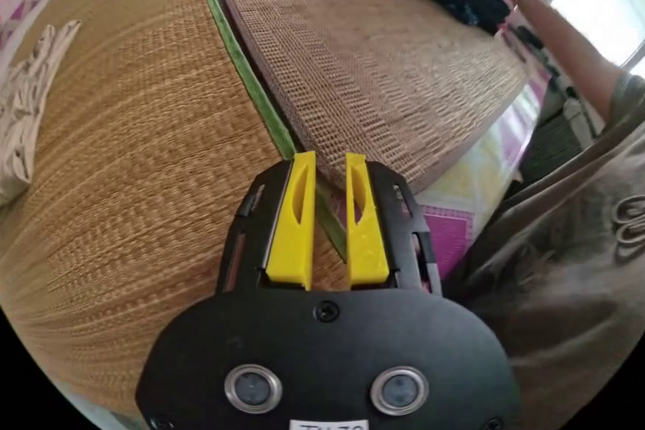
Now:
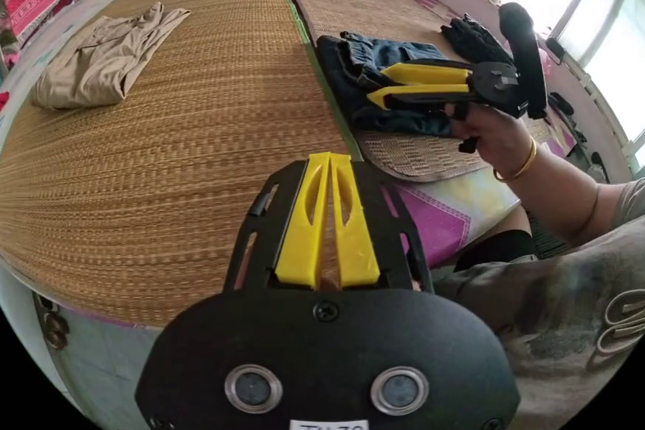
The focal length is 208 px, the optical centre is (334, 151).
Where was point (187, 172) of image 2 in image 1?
[107, 275]
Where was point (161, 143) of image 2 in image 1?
[71, 238]
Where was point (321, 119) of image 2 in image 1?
[249, 137]
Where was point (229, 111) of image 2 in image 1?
[121, 164]
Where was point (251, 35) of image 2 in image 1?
[143, 26]
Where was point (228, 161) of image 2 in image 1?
[140, 250]
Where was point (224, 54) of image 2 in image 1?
[110, 68]
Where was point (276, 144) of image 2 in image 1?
[190, 206]
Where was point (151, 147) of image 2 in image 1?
[66, 245]
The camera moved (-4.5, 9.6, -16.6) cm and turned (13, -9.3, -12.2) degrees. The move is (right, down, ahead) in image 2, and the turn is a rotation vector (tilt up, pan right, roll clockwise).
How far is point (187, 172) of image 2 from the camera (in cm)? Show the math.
In image 1: (107, 275)
Lens distortion: too large to triangulate
Depth ~ 31.9 cm
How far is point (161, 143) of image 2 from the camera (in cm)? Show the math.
In image 1: (71, 238)
Lens distortion: too large to triangulate
Depth ~ 33.5 cm
